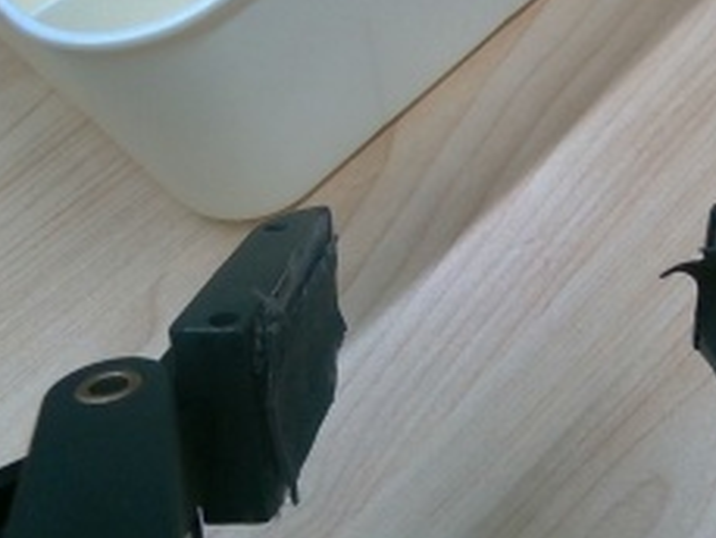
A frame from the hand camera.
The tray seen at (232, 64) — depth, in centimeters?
15.1cm
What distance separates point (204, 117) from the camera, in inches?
6.3in
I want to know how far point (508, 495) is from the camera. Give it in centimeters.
15.2cm
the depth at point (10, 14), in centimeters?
14.5cm
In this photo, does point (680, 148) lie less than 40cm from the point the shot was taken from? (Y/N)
Y
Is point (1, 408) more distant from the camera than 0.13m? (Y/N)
Y
